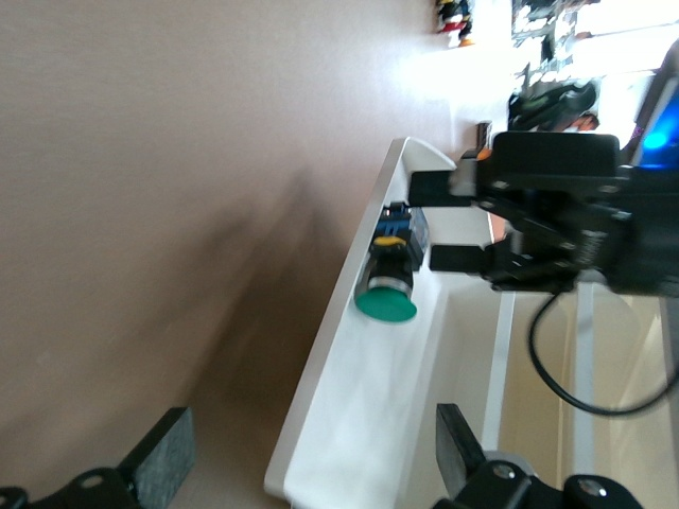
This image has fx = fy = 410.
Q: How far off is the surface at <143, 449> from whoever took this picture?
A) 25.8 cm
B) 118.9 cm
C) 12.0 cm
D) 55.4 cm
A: C
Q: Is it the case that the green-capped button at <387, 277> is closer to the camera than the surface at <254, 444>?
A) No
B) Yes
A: B
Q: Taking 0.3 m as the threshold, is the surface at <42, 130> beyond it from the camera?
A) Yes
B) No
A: B
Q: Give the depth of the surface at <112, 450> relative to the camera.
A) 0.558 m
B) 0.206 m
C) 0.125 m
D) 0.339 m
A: B
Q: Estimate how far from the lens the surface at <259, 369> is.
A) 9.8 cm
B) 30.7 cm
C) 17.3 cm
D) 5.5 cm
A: B
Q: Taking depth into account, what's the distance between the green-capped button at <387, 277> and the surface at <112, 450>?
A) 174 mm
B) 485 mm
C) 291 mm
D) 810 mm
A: A
